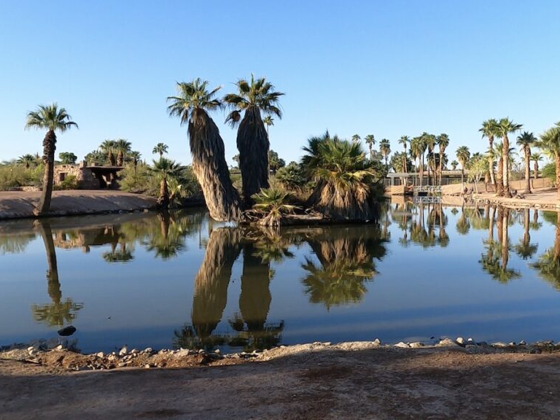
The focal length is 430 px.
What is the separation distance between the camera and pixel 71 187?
5377 cm

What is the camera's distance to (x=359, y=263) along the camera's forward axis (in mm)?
16211

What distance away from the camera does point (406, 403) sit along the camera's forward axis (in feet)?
14.9

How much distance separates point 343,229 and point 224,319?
62.8ft

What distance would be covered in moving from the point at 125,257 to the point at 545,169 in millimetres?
69770

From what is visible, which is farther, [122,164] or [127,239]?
[122,164]

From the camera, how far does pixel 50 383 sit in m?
5.63

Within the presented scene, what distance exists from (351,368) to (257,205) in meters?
23.6

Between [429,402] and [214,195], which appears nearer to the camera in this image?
[429,402]

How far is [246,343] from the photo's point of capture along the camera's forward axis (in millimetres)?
8131

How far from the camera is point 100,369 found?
655 centimetres

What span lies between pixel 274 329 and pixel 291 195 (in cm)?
2250

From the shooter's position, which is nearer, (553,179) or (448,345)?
(448,345)

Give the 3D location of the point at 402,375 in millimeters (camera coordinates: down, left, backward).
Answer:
(2125, -1572, -5511)

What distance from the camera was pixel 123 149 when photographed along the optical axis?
76.3 metres

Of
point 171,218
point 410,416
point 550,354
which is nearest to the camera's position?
point 410,416

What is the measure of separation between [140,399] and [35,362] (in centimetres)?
300

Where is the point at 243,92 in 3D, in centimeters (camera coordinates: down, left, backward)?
(-812, 248, -2997)

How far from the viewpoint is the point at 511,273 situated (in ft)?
45.6

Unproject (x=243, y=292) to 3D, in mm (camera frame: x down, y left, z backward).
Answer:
(2294, 1025, -12140)

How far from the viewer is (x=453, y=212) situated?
140ft

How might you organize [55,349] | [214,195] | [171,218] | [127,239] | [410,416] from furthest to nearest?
[171,218], [214,195], [127,239], [55,349], [410,416]

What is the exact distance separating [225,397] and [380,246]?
16.9 m
